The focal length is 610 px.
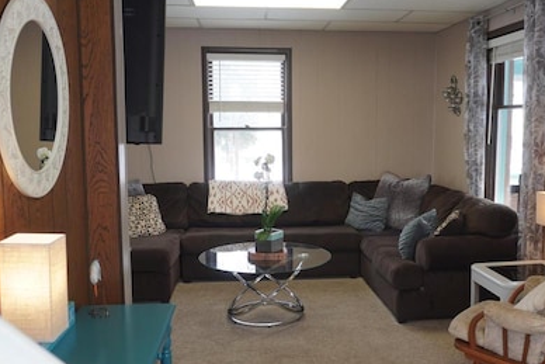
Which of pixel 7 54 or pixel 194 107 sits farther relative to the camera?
pixel 194 107

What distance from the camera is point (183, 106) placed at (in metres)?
6.37

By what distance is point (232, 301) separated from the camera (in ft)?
16.0

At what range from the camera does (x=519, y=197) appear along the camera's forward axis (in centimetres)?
453

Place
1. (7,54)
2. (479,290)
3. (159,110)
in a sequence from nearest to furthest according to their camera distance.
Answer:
(7,54)
(159,110)
(479,290)

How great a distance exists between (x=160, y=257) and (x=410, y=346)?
211cm

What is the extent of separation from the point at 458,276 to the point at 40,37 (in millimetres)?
3338

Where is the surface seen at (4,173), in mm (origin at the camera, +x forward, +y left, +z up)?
(1763, 741, 22)

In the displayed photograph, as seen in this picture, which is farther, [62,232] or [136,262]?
[136,262]

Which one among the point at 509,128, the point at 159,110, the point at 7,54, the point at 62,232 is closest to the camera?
the point at 7,54

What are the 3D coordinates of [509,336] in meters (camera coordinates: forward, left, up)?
(2.78, -1.13, -0.74)

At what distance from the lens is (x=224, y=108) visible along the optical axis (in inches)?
251

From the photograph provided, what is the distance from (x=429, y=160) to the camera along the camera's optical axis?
6.57m

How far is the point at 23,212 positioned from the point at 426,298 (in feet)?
10.4

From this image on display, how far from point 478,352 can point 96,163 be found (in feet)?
6.54

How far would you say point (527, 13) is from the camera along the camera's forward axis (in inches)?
165

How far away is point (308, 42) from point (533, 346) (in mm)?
4356

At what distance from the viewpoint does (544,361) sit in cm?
270

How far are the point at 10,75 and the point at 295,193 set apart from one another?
456 cm

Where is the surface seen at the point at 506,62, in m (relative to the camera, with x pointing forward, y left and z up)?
(5.01, -1.97, 1.01)

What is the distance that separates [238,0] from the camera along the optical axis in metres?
4.93

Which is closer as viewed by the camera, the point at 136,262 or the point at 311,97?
the point at 136,262

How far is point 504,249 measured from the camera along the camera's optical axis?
4330mm
